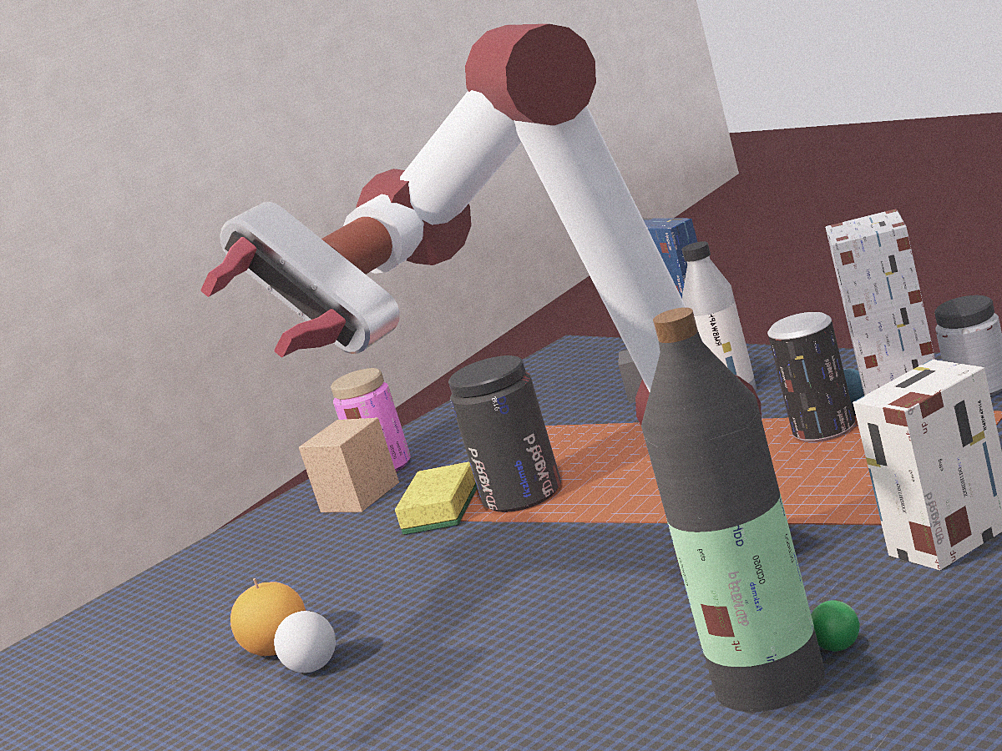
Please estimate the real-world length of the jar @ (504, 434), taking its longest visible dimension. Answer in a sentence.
The true length of the jar @ (504, 434), not its pixel size, is 17cm.
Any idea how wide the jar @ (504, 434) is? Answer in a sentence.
The breadth of the jar @ (504, 434) is about 9cm.
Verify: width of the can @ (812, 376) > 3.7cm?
yes
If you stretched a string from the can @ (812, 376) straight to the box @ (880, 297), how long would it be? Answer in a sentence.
The Euclidean distance from the can @ (812, 376) to the box @ (880, 297) measures 11cm.
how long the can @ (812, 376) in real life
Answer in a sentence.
The length of the can @ (812, 376) is about 13cm.
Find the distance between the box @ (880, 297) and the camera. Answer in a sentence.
The range from the camera to the box @ (880, 297) is 169cm.
